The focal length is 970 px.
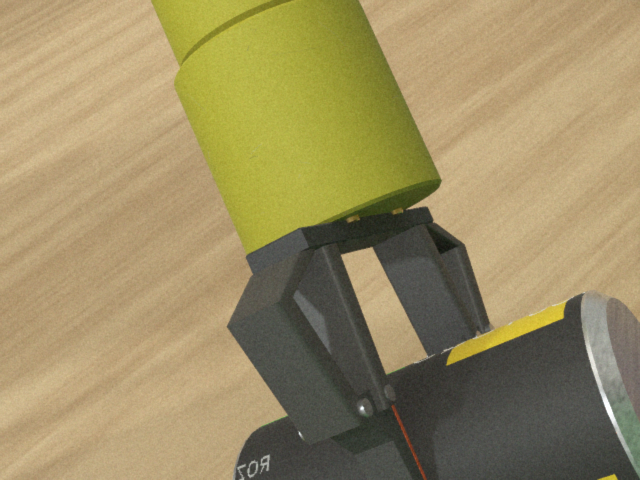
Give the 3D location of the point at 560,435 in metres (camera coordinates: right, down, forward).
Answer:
(0.058, 0.047, 0.236)

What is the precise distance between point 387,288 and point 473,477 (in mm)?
195

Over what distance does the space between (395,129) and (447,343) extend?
0.081m

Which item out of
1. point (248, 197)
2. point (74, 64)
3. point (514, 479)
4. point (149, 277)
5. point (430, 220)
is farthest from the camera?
point (74, 64)

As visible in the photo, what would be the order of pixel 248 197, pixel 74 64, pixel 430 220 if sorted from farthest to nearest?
1. pixel 74 64
2. pixel 430 220
3. pixel 248 197

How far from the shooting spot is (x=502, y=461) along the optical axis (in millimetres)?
242

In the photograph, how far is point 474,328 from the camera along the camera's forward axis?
0.318 m

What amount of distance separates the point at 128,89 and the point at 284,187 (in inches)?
10.55

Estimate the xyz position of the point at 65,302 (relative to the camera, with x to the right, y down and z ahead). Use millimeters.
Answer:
(-112, 28, 431)

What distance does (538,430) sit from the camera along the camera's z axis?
0.782 ft

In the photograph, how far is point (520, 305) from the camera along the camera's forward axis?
432mm

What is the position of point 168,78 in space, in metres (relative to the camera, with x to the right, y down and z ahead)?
(-0.080, -0.085, 0.513)

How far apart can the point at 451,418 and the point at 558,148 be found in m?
0.265

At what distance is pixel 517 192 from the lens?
47.0cm

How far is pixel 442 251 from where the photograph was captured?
343mm

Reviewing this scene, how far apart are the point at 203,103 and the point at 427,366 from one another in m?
0.097

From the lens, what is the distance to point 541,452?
238 mm

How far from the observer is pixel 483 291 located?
43.6 cm

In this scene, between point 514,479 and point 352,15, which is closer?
point 514,479

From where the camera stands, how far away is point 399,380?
275 mm

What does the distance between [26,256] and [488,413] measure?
0.880 ft

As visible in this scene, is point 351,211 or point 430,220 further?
point 430,220
